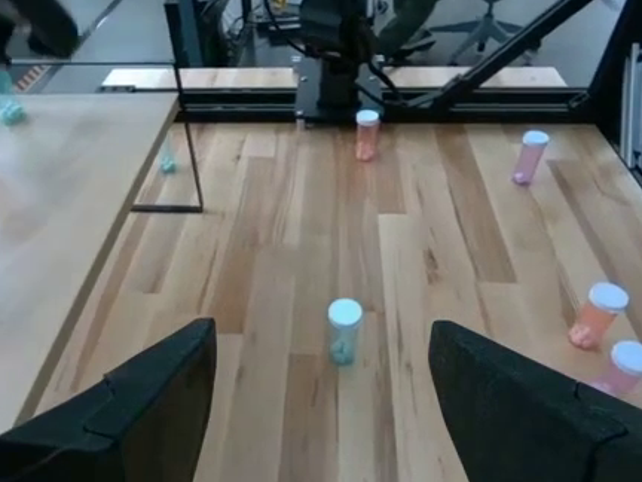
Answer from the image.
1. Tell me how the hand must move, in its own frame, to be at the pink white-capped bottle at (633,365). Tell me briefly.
Roughly 0.231 m right, 0.128 m down and 0.193 m forward.
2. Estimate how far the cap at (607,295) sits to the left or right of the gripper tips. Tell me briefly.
About 0.241 m right.
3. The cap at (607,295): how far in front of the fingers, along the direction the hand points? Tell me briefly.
About 0.250 m.
